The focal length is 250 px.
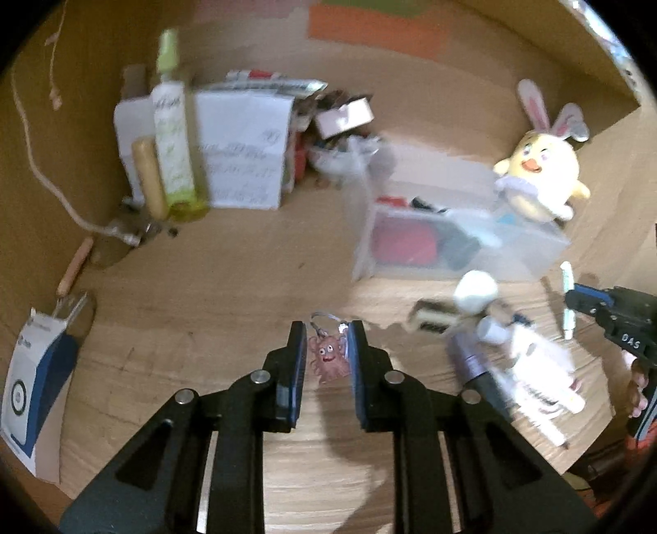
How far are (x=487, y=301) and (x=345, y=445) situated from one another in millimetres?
164

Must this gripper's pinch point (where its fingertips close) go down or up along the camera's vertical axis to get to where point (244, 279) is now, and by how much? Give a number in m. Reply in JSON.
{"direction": "up", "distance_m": 0.024}

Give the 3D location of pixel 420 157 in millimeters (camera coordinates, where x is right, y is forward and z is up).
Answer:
(118, 289, 140)

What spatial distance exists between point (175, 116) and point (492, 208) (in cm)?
44.1

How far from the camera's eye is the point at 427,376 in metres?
0.162

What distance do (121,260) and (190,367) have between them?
15.7 centimetres

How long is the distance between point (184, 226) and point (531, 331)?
0.378 m

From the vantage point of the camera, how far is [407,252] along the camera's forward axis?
200 millimetres

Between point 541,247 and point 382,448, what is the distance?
245 millimetres

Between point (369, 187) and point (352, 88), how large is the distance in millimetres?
252

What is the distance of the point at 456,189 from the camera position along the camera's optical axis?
0.321m

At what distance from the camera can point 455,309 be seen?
0.687ft

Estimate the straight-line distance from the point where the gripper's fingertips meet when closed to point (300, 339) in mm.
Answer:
32

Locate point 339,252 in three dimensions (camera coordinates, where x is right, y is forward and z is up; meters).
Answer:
(0.011, 0.246, 0.014)

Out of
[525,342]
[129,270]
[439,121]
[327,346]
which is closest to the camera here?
[327,346]

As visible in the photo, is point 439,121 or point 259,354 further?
point 439,121

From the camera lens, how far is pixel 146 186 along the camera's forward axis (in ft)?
0.709

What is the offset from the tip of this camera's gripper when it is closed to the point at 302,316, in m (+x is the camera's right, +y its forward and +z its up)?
(-0.019, 0.059, -0.003)

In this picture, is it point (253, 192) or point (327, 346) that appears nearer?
point (327, 346)

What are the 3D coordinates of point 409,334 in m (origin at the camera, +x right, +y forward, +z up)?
(0.063, 0.187, -0.053)

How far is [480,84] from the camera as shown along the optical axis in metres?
0.297

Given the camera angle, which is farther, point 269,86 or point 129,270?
point 269,86

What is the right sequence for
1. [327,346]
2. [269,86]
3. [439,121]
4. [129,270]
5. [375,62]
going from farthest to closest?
[439,121] → [375,62] → [269,86] → [129,270] → [327,346]

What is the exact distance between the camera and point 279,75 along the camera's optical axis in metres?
0.281

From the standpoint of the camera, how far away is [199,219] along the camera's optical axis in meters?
0.263

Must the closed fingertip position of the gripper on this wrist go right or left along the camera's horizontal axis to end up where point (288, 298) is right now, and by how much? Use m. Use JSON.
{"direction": "left", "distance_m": 0.032}

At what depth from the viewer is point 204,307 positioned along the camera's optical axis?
18.4cm
